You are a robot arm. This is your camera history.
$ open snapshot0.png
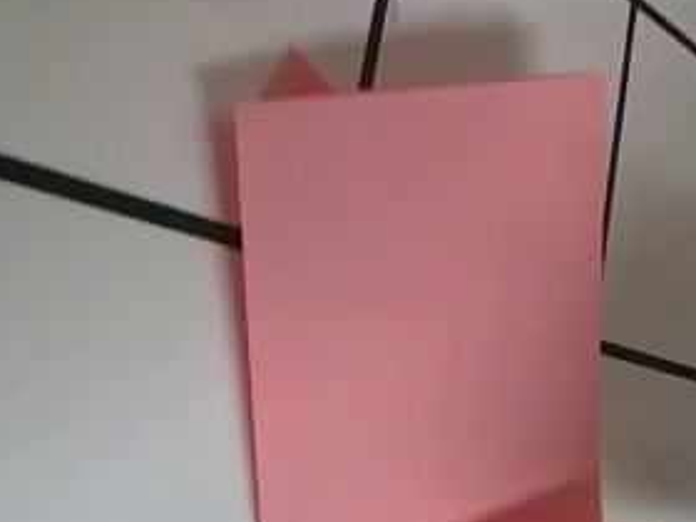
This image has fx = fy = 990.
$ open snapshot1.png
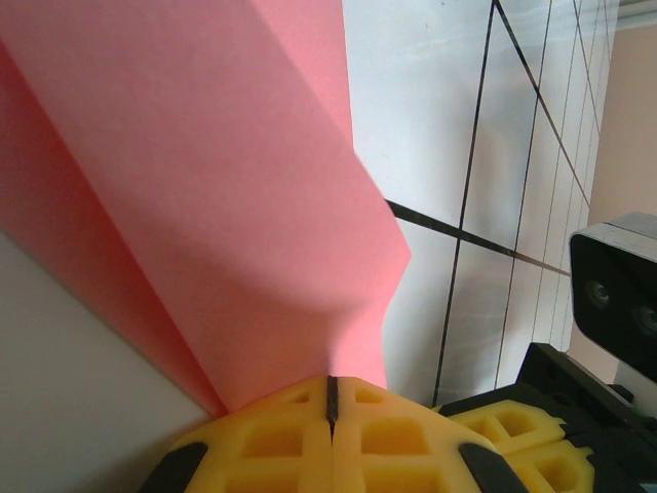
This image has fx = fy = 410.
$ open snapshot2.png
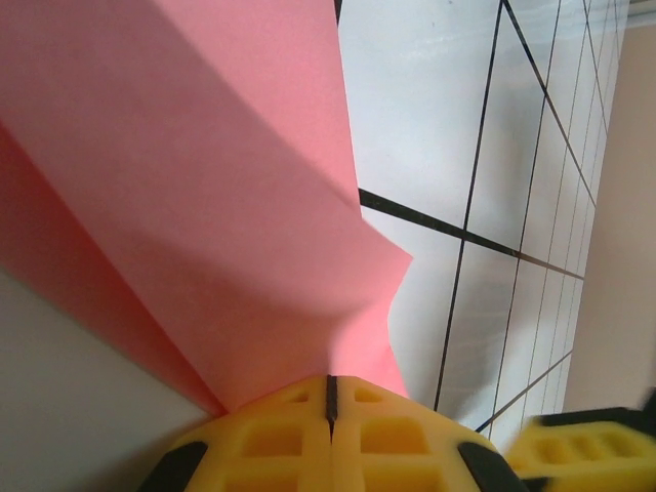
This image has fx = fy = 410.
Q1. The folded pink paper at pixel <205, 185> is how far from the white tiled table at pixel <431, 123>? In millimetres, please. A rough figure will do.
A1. 86

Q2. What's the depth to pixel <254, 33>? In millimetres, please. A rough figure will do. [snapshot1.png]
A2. 72

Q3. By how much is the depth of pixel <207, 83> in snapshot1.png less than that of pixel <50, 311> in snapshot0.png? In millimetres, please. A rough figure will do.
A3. 87

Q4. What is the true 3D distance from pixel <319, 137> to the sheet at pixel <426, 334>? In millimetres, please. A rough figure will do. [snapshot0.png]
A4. 49

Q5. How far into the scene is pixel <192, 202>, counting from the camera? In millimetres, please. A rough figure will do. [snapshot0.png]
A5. 172

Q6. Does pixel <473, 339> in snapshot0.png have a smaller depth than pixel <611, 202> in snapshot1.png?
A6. Yep.

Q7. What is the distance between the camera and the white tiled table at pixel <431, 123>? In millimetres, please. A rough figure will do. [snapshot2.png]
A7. 129

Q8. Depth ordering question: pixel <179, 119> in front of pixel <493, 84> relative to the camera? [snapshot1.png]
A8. Yep.

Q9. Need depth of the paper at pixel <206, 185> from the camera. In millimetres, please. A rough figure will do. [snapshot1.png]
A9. 68

